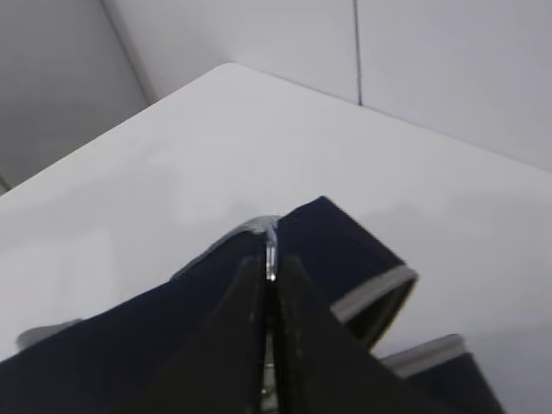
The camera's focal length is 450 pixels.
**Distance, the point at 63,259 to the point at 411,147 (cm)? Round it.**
~44 cm.

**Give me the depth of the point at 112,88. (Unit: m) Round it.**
~1.11 m.

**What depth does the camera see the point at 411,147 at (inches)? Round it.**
~22 in.

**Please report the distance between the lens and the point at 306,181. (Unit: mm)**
~546 mm.

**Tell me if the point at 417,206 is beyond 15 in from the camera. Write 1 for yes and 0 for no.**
1

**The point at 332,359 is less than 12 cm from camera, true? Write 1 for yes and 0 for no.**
1

